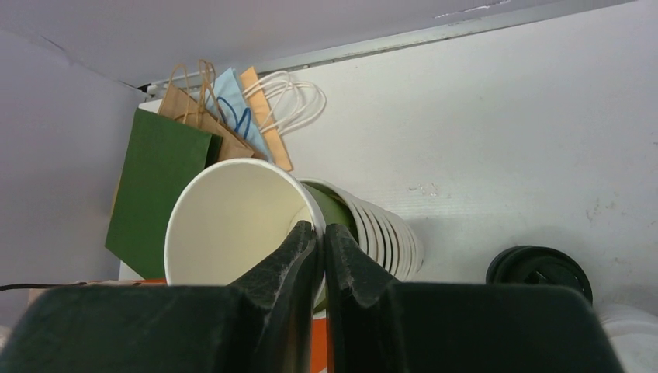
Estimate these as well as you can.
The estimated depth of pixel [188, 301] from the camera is 3.2 centimeters.
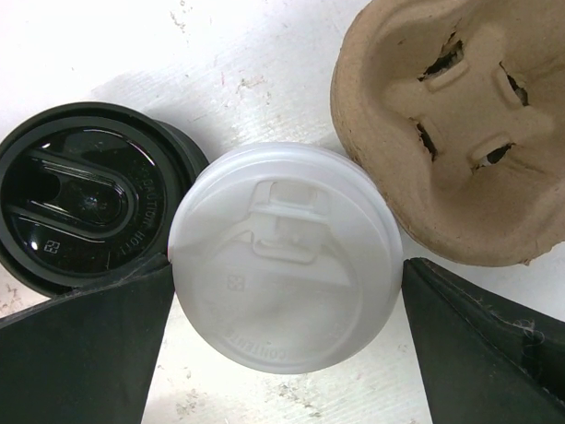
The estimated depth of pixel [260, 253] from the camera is 13.1 centimeters.
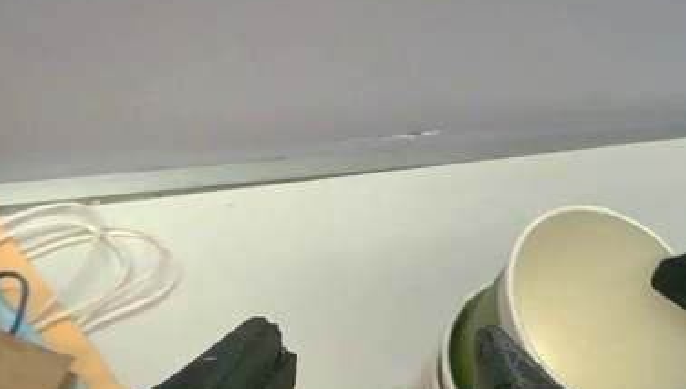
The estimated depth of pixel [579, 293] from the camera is 32.5 centimeters.
